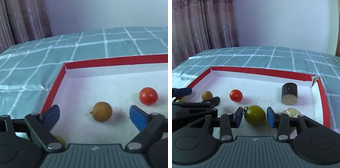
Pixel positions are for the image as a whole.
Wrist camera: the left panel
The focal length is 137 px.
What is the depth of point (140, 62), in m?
0.246
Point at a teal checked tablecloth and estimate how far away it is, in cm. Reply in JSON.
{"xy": [7, 77], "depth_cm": 31.0}
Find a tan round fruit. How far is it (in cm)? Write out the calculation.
Location: (102, 112)
Opposite edges: (97, 121), (107, 102)
Size in the image = sqrt((107 - 97)**2 + (121 - 102)**2) = 21 px
Real size ~ 2.6 cm
Depth = focal length * real size / size in the image = 137 * 2.6 / 21 = 17.0 cm
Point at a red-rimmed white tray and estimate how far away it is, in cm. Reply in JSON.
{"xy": [55, 86], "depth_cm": 20.6}
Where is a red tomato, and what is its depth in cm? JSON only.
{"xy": [148, 96], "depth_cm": 17.4}
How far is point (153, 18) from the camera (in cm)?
91.9
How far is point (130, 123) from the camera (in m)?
0.163
